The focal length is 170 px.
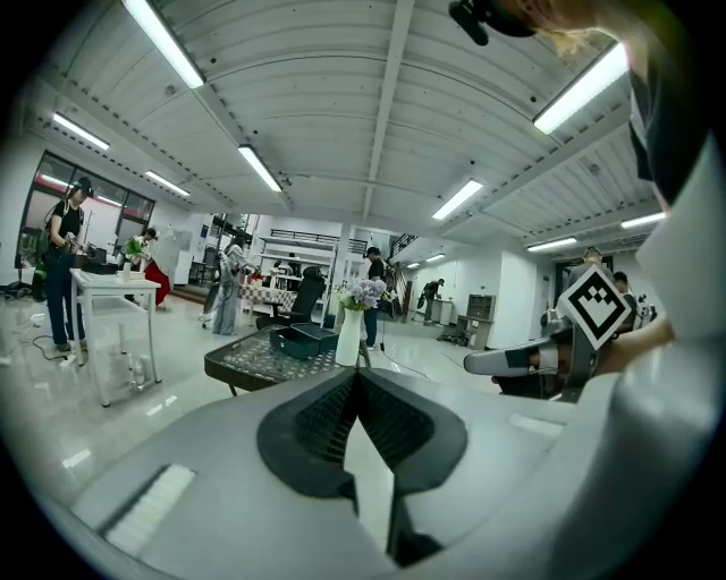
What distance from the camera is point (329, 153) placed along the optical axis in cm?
209.5

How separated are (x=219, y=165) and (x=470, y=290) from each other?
646.2 centimetres

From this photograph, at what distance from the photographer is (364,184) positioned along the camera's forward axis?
8.296ft

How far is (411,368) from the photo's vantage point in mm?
2229

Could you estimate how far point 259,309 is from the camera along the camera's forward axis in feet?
11.262

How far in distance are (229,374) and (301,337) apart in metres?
0.410

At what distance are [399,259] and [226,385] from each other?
5.217 m

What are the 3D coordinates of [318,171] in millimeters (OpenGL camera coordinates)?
(-714, 1997, -2559)

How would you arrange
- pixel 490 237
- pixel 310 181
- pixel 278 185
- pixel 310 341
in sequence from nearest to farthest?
pixel 310 341, pixel 278 185, pixel 310 181, pixel 490 237

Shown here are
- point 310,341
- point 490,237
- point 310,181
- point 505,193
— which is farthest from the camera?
point 490,237

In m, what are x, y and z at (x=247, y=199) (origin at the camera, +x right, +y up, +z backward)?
(-2.931, 2.305, -3.717)

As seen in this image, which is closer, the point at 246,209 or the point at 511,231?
the point at 511,231

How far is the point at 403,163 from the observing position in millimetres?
2126

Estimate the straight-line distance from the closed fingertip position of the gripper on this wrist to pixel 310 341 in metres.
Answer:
0.761

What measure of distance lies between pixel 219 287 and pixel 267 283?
0.858m

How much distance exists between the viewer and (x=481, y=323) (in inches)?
134.56

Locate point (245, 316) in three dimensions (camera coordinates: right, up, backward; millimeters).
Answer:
(-2384, -607, -3158)

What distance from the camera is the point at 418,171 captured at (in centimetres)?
222.4

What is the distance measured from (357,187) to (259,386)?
3.349 meters

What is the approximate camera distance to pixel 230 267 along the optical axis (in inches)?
78.82

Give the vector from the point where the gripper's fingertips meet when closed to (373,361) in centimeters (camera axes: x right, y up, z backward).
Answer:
(18.9, -100.9, -220.5)

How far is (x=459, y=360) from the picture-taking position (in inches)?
105.67

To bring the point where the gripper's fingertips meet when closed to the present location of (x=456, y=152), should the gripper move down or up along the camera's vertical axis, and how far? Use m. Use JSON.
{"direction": "up", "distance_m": 1.770}

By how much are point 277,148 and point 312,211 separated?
2.072 meters

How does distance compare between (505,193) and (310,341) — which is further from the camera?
(505,193)

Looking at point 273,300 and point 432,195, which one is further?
point 432,195

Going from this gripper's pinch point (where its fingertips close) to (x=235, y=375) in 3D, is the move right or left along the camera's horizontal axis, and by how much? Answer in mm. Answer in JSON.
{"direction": "left", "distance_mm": 417}
